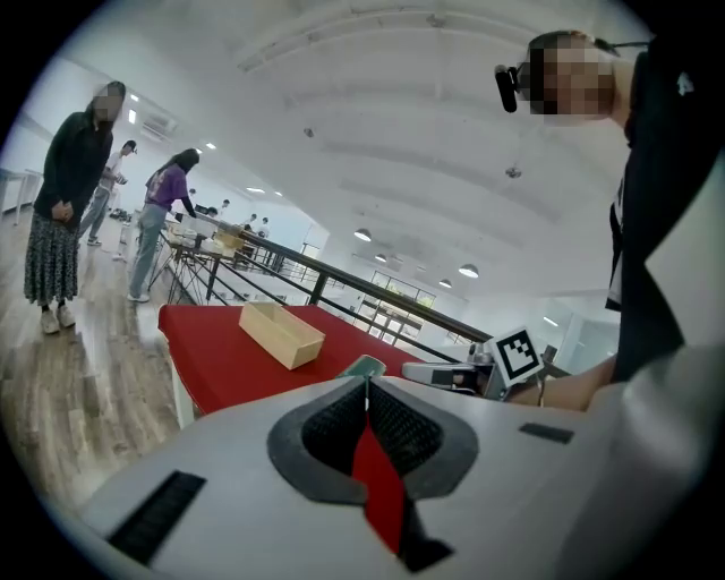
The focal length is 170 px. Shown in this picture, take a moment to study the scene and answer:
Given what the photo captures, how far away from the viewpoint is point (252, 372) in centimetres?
31.1

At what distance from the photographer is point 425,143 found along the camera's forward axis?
7.760ft

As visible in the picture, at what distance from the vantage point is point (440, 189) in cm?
320.1

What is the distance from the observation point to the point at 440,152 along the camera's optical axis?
2412mm

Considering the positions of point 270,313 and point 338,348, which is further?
point 338,348

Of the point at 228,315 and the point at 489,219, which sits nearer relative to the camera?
the point at 228,315

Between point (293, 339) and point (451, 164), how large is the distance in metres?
3.719

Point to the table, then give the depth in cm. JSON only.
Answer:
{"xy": [215, 357], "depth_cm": 28.8}

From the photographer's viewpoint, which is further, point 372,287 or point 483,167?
point 483,167

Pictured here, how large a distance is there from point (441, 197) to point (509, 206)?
146.3 centimetres

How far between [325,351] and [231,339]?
295 mm

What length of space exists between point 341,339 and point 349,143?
12.916 ft

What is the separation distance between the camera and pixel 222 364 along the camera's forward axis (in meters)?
0.283

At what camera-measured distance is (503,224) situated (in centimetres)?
310.1

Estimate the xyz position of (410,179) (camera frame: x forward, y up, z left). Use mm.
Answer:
(3292, 2418, -1040)

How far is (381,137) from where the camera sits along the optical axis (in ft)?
8.437

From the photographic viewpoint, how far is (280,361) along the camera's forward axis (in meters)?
0.384

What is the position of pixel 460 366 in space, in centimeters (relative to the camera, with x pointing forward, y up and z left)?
(19.2, -9.9, -12.5)
